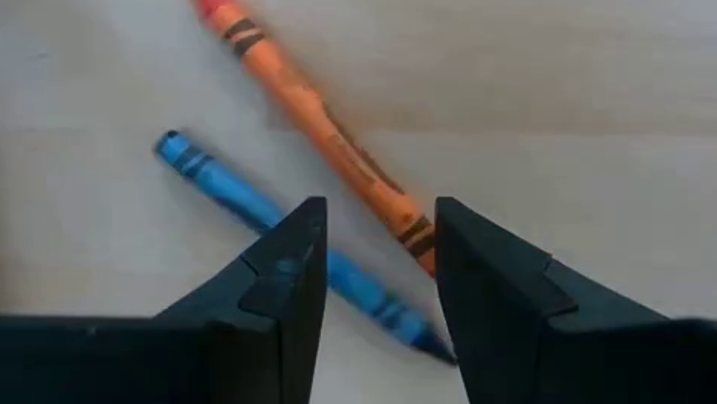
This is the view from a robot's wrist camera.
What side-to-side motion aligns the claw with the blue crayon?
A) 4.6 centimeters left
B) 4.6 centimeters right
A)
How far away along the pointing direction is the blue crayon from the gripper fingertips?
2.0 centimeters
